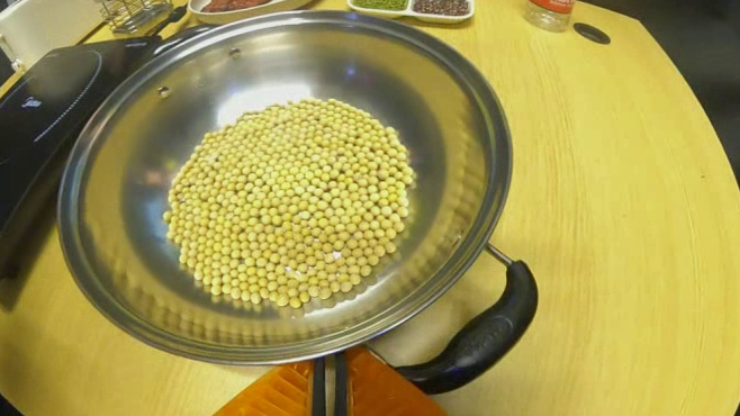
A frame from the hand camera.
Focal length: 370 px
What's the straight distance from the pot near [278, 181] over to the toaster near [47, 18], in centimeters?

58.6

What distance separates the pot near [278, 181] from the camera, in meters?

0.228

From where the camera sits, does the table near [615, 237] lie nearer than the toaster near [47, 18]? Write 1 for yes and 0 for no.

1

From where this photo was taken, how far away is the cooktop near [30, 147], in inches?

8.9

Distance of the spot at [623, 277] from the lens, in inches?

8.5

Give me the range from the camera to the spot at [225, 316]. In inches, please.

6.7

